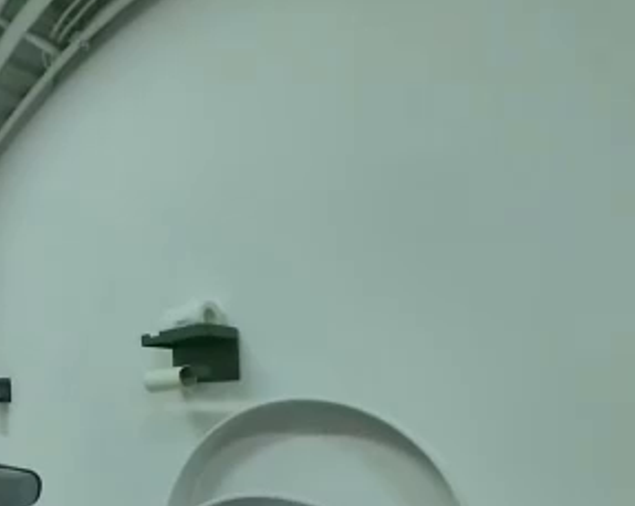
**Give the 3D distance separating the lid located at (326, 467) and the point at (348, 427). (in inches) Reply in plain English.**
It's about 1.9in.

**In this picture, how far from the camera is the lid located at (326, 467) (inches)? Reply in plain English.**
11.3in or so.

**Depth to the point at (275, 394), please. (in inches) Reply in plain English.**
The depth is 20.6in.

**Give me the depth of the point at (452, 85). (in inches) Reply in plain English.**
I'd estimate 23.1in.

